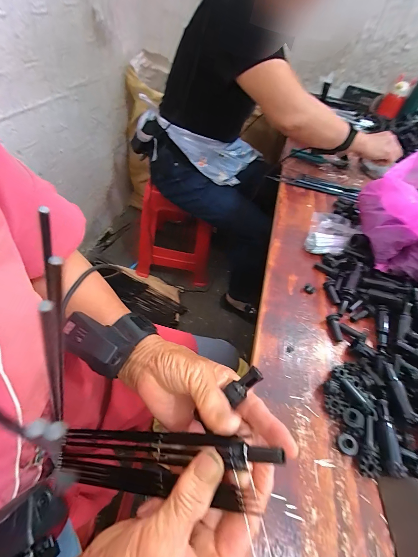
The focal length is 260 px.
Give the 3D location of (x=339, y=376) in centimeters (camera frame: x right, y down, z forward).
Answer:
(15.5, 11.7, 30.8)

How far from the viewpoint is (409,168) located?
1.377ft

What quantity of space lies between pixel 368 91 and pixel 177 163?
94.1 cm

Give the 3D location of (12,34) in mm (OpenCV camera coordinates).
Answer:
(-519, -646, 685)

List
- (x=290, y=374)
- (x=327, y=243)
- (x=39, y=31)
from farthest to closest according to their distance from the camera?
1. (x=39, y=31)
2. (x=327, y=243)
3. (x=290, y=374)

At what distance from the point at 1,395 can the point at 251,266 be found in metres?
1.018

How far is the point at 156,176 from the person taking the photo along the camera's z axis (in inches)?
35.87

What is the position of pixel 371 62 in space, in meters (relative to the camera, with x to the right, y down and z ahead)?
(0.682, -0.906, 1.085)

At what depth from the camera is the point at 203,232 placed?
1.092 metres

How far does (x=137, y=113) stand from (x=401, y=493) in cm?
144.4

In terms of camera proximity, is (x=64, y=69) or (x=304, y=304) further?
(x=64, y=69)

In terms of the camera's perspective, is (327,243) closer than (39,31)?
Yes

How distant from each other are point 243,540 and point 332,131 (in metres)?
0.693

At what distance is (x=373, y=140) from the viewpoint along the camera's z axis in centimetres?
64.4

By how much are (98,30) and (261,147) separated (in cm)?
76.1

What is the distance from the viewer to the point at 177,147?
2.746ft

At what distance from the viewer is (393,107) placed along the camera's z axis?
108.4 cm

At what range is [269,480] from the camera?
18.2 centimetres

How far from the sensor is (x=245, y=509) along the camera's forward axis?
0.540 ft

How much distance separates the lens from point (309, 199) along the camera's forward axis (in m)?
0.588

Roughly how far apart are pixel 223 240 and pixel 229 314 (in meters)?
0.358

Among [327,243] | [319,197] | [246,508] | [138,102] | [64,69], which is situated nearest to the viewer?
[246,508]

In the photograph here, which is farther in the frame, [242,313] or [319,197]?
[242,313]
